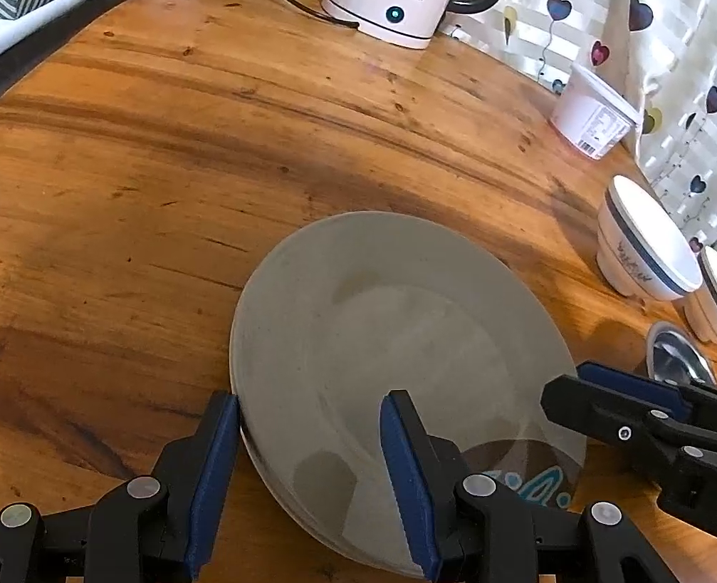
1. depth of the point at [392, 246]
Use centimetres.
19 cm
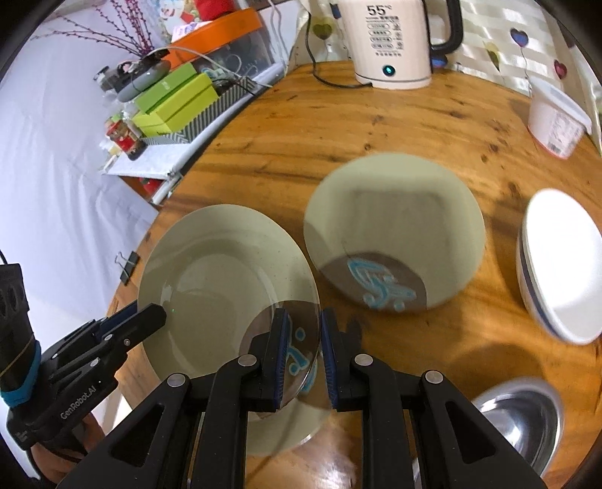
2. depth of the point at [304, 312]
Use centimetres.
13 cm
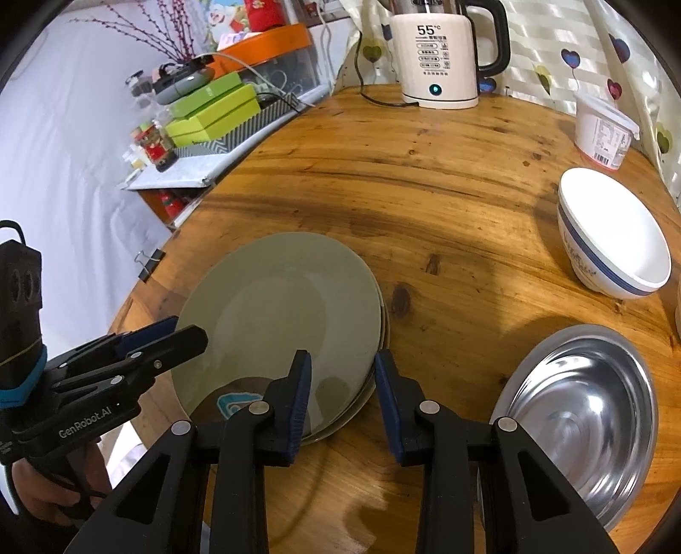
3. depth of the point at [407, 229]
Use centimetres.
21 cm
